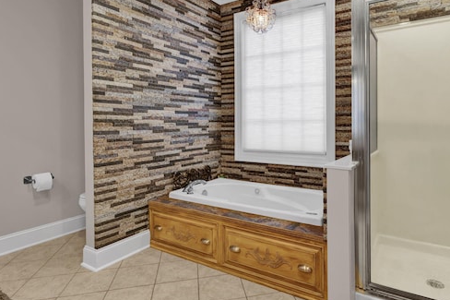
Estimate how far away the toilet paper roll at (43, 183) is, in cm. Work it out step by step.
Opposite edges: (32, 182), (53, 182)
True size ≈ 19.9 cm
Apparent size = 53 − 32 = 21 px
Focal length ≈ 280 px
Distance from the camera = focal length × true size ÷ apparent size = 280 × 19.9 ÷ 21 = 265.3 cm
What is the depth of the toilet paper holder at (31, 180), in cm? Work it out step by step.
Opposite edges: (22, 181), (54, 176)
True size ≈ 30.5 cm
Apparent size = √((54 − 22)² + (181 − 176)²) = 32 px
Distance from the camera = focal length × true size ÷ apparent size = 280 × 30.5 ÷ 32 = 266.9 cm
